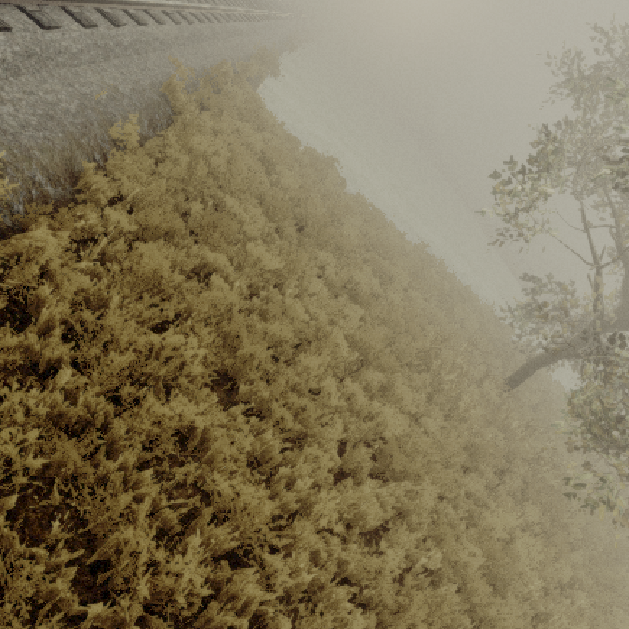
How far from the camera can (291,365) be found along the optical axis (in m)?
7.20

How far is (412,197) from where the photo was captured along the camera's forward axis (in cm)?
3259

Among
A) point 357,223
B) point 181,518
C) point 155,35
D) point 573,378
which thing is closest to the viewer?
point 181,518

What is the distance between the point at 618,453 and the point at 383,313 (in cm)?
539

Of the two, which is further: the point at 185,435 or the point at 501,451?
the point at 501,451

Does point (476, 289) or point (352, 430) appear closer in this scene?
point (352, 430)

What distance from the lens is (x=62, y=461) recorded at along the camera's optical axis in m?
3.69

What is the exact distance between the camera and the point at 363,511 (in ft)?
18.2

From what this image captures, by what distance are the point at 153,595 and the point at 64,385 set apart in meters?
1.91

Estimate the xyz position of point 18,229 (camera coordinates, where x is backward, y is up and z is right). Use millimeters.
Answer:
(-5270, 889, -3172)

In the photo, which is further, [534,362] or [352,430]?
[534,362]

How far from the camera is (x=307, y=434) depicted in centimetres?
613

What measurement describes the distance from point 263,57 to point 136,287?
18331 millimetres

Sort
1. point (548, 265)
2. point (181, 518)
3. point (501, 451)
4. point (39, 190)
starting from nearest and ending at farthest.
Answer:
point (181, 518), point (39, 190), point (501, 451), point (548, 265)

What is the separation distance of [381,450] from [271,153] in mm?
8442

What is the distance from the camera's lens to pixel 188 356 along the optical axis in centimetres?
502

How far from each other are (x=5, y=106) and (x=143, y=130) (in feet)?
9.64

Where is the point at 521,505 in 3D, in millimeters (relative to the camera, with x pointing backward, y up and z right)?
(-9409, -4123, 4465)

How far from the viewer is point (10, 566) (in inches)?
127

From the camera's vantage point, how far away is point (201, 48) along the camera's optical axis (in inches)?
577

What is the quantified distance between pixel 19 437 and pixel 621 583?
37.3 ft
